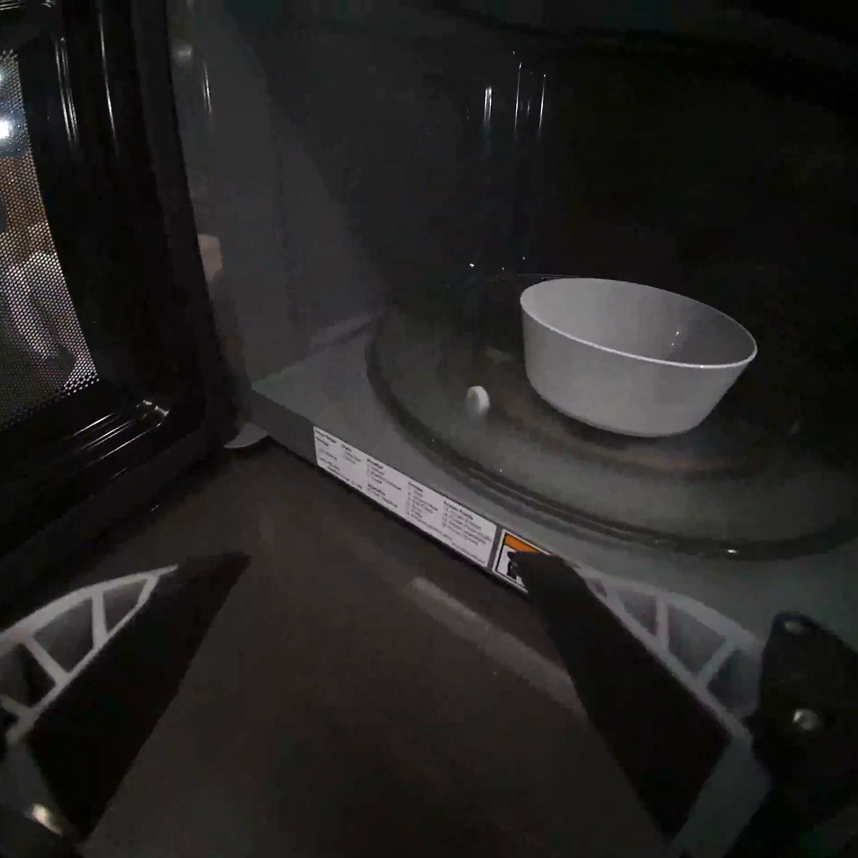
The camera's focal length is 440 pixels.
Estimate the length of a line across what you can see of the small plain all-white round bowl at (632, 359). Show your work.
Physical size ≈ 9.6 cm
Edge pixels: (524, 337), (734, 380)
Size in the image = √((734 - 524)² + (380 - 337)²) = 214 px
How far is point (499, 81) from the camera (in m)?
0.339
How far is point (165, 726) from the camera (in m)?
0.159
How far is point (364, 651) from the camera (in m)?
0.186
